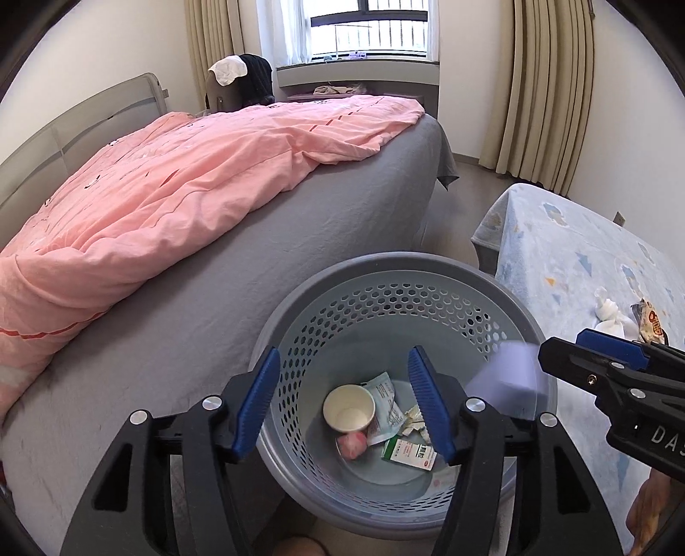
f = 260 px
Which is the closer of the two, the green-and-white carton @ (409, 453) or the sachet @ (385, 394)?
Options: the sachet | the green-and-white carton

the green-and-white carton

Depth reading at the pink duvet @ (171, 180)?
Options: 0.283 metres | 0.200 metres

0.283 metres

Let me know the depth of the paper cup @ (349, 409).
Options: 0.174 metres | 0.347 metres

0.347 metres

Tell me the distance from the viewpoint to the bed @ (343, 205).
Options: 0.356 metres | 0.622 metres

0.356 metres

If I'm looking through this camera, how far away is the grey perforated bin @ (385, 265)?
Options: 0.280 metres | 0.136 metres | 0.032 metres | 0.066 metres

0.280 metres

